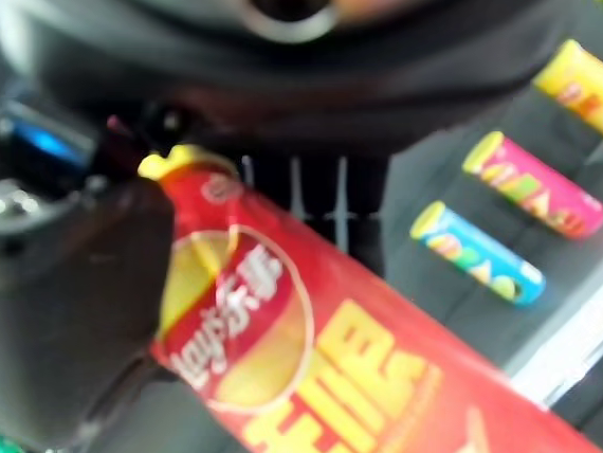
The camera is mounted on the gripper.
### How far away does the point at (288, 448) sit from the point where this was shot? Report lengths in cm. Answer in JSON.
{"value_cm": 7.5}

### Based on this photo, what's the distance between the point at (288, 448) and the point at (133, 341)? Report lengths in cm. Answer in JSON.
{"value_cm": 4.4}

### What's the z-distance of the point at (14, 432) from the camera? Report lengths in cm. Answer in JSON.
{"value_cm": 6.6}

